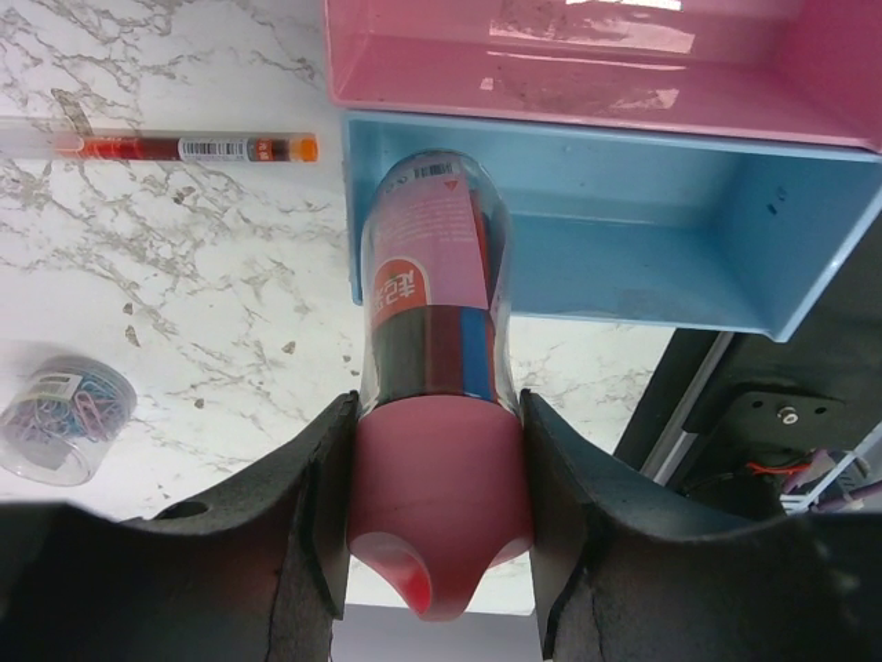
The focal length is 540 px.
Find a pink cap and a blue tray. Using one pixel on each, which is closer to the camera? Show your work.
Pink cap: at (438, 506), depth ≈ 10.7 cm
Blue tray: at (644, 228), depth ≈ 25.1 cm
Compare the depths: 10.7 < 25.1
Closer: pink cap
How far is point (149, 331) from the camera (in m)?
0.310
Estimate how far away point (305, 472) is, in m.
0.088
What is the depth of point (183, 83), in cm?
22.0
